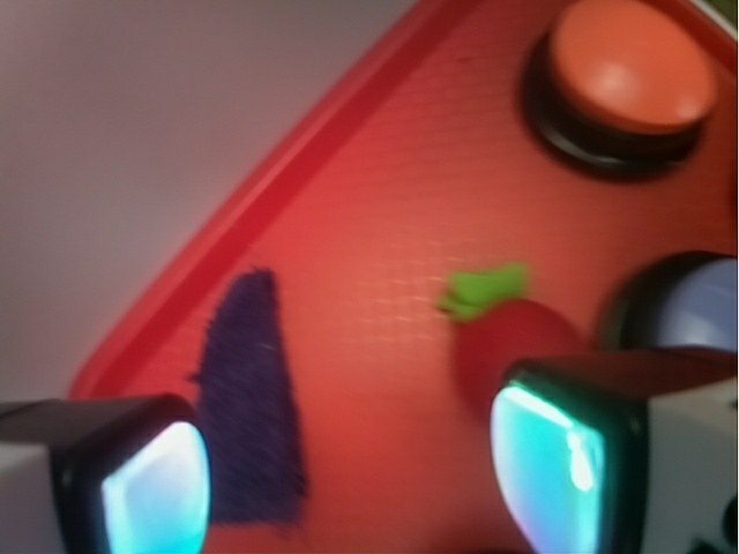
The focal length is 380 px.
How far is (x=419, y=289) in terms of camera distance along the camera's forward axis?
0.168 metres

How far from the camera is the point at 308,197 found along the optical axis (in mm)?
183

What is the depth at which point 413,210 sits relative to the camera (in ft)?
0.573

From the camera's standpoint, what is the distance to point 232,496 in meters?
0.156

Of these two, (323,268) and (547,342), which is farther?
(323,268)

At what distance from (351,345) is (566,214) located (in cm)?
11.1

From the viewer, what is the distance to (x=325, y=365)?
16.8cm

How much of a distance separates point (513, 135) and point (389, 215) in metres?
0.069

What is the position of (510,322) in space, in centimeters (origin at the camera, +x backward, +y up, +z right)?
(-13.1, -1.4, 5.5)

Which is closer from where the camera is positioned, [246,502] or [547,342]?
[547,342]

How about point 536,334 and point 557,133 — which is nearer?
point 536,334

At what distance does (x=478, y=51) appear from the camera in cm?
18.5

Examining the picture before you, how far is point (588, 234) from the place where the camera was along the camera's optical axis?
6.37 inches

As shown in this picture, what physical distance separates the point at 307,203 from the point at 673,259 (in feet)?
0.511

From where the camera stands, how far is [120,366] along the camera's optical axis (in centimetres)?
17.4

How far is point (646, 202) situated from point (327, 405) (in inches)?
6.59

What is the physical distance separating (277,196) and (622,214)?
156 millimetres

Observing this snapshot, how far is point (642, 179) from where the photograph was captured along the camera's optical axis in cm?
16.3

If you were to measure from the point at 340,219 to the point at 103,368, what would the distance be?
129mm

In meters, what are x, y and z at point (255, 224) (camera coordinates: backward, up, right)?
(-0.178, 0.027, -0.045)

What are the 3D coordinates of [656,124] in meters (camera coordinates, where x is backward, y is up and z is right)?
(-0.136, 0.061, 0.118)
